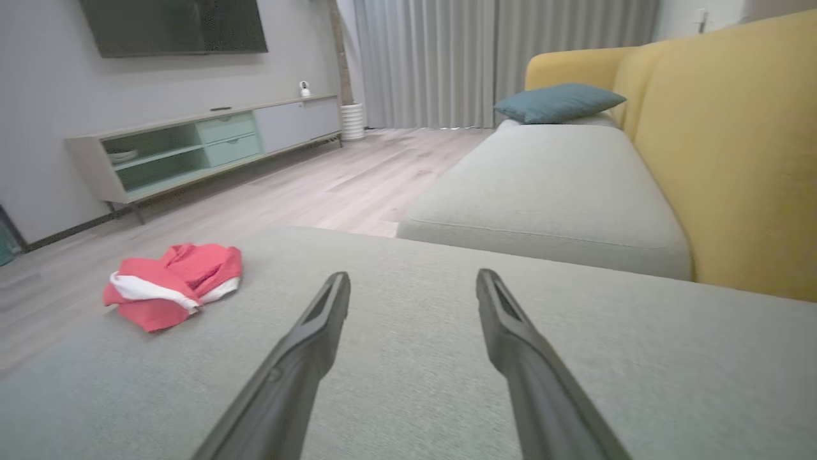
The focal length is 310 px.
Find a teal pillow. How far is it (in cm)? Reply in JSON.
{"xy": [569, 101], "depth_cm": 144.7}
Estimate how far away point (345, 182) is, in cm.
214.7
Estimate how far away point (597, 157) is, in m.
0.88
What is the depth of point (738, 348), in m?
0.26
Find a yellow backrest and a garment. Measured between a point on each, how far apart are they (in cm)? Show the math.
Yellow backrest: at (727, 117), depth ≈ 50.5 cm
Garment: at (160, 289), depth ≈ 37.8 cm
Gap in the image plane ≈ 89.0 cm
Depth gap = 50.5 - 37.8 = 12.7 cm
Straight-line distance = sqrt(gap in the image plane^2 + depth gap^2) = sqrt(89.0^2 + 12.7^2) = 89.9 cm
